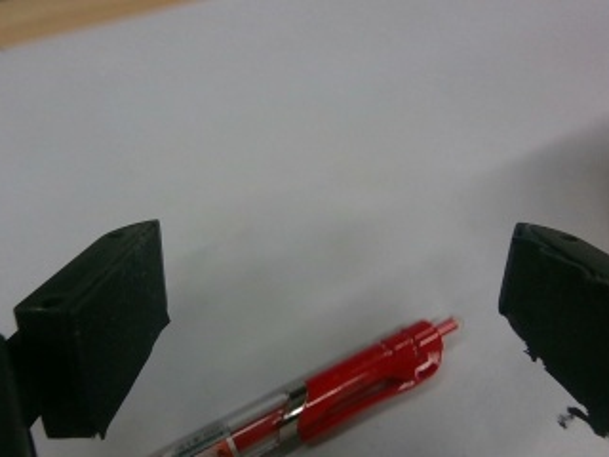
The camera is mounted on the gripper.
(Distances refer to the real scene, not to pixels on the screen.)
As the crow flies, pixel x=244, y=433 to pixel x=600, y=278 is 9.0 centimetres.
Between the red pen at pixel x=339, y=389 and pixel x=600, y=278, the more distant from the lens is the red pen at pixel x=339, y=389.
Of pixel x=244, y=433 and pixel x=537, y=73, the one nearer the lens is pixel x=244, y=433.
The z-distance from the camera to pixel x=292, y=56 is 21.9 centimetres.
In this image, the depth of pixel x=217, y=63 is roughly 21.3 centimetres.
The 3D distance between pixel x=292, y=56 and pixel x=204, y=320 comes to 15.0 centimetres.
